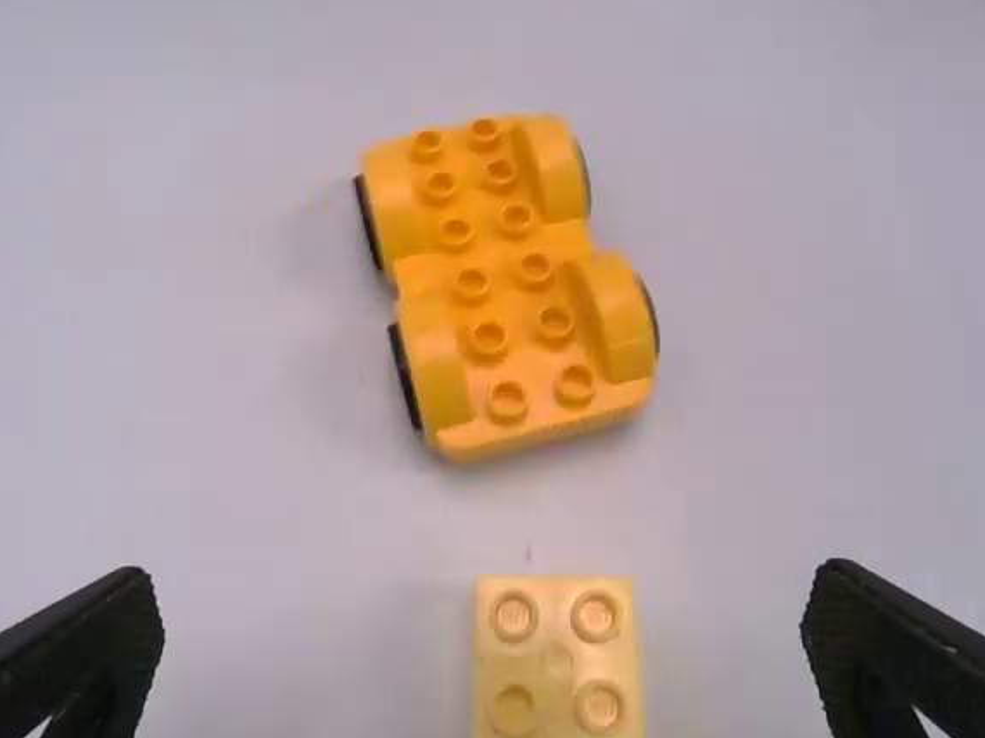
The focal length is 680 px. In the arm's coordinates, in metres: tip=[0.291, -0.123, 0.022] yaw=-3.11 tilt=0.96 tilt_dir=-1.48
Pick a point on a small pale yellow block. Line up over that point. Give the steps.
Small pale yellow block: at (559, 671)
Where the gripper would land: (502, 636)
Error right in the picture ~ 0.011 m
Error up in the picture ~ -0.006 m
Picture right, in the arm's axes = (cos(yaw), sin(yaw)) = (cos(-3.11), sin(-3.11)) = (-1.000, -0.032)
Picture up, in the arm's axes = (-sin(yaw), cos(yaw)) = (0.032, -1.000)
Move = error right * picture right + error up * picture up = 0.011 * (-1.000, -0.032) + (-0.006) * (0.032, -1.000) = (-0.011, 0.006) m
Goal = tip + move = (0.291, -0.123) + (-0.011, 0.006) = (0.280, -0.117) m
Distance to move = sqrt((-0.011)**2 + 0.006**2) = 0.013 m
Lined up already (within 0.02 m)? 0.013 < 0.02, so yes
